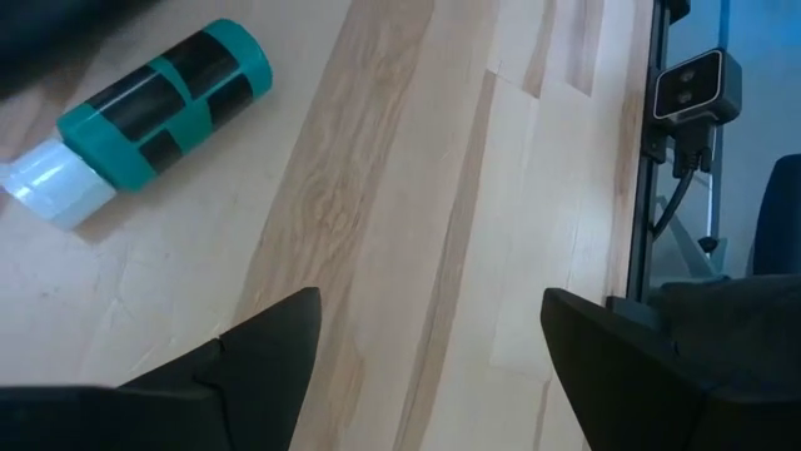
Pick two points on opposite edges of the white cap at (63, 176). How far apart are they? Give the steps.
Real span: about 2.2 cm
Edge pixels: (33, 209), (81, 158)
Apparent span = sqrt((81 - 33)^2 + (209 - 158)^2) = 70 px
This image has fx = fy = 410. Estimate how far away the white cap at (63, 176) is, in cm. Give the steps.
Distance from the camera = focal length * real span / apparent span = 410 * 2.2 / 70 = 12.9 cm
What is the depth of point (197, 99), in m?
0.15
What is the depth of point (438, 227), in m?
0.22
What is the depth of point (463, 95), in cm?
24.3
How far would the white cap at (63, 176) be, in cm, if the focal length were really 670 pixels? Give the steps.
Distance from the camera = focal length * real span / apparent span = 670 * 2.2 / 70 = 21.1 cm
